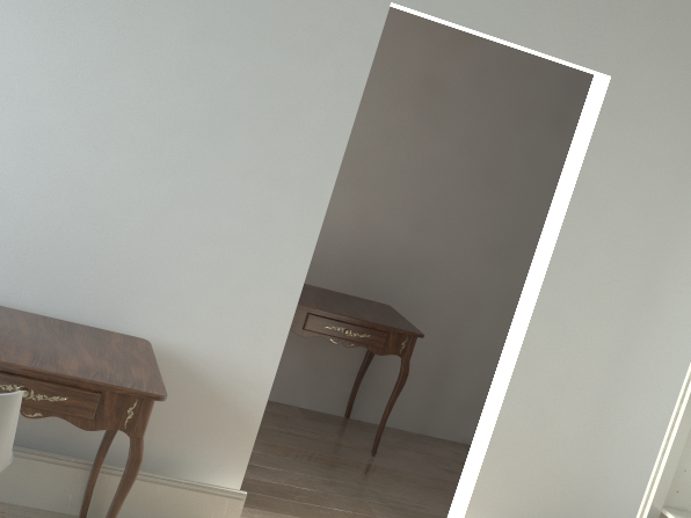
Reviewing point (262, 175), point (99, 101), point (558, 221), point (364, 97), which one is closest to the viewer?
point (99, 101)

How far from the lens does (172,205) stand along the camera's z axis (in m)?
3.49

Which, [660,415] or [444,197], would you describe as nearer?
[660,415]

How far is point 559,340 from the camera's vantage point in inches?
159

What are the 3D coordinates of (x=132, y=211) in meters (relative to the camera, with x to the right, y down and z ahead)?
(-0.72, -0.16, 3.46)

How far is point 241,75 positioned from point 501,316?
2795mm

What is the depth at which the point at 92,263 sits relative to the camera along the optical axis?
3.46 metres

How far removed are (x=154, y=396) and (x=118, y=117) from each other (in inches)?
38.6

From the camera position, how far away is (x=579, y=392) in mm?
4113

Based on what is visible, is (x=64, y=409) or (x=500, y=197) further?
(x=500, y=197)

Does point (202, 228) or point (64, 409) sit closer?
point (64, 409)

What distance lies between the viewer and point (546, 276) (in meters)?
3.96

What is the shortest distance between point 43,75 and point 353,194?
236cm

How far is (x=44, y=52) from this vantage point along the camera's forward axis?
326 centimetres

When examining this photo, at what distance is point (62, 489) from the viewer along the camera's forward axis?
11.5 feet

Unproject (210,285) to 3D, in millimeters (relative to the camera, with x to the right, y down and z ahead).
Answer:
(-474, 93, 3595)

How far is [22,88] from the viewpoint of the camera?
326cm

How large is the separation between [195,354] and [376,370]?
2149 millimetres

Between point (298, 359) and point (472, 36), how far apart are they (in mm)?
1936

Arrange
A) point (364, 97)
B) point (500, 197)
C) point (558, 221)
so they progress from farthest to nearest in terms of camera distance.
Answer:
point (500, 197), point (364, 97), point (558, 221)

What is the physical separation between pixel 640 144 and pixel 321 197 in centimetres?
125

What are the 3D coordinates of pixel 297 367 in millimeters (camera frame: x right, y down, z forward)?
(-259, 577, 5519)

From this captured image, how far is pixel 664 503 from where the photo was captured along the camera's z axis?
151 inches
